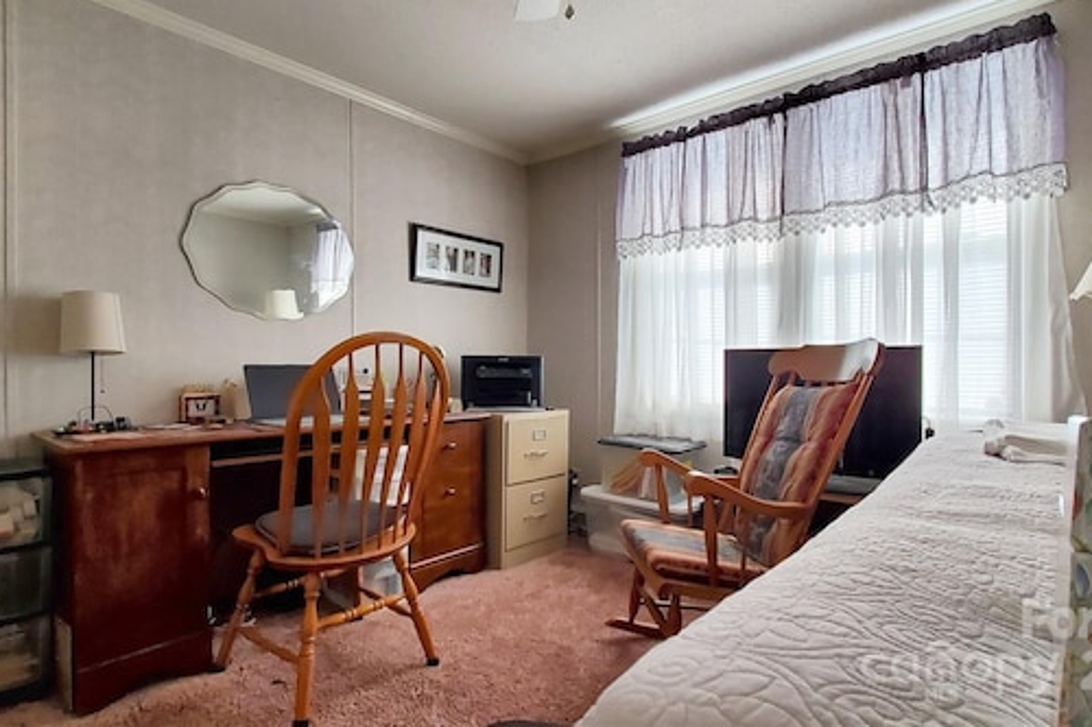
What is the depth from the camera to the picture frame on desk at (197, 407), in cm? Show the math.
Edge pixels: (179, 407), (220, 407)
Real size parallel to the image plane ~ 16.2 cm
Size in the image = 220 - 179 = 41 px
Focal length ~ 590 px
Distance from the camera = focal length * real size / size in the image = 590 * 16.2 / 41 = 233.1 cm
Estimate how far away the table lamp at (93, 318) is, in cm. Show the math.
Edge pixels: (59, 322), (124, 322)
Real size parallel to the image plane ~ 21.3 cm
Size in the image = 124 - 59 = 65 px
Distance from the camera = focal length * real size / size in the image = 590 * 21.3 / 65 = 193.3 cm
